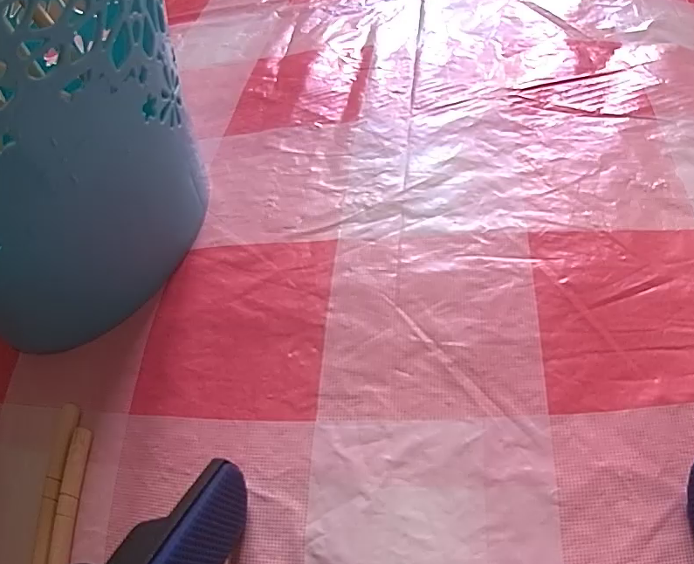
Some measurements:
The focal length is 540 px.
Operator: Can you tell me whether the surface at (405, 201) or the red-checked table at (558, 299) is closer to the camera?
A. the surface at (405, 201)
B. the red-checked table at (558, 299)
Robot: B.
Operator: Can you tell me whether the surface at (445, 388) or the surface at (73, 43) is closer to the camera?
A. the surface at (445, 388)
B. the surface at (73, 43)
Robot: B.
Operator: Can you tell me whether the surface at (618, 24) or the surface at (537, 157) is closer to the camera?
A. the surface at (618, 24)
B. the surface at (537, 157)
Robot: B.
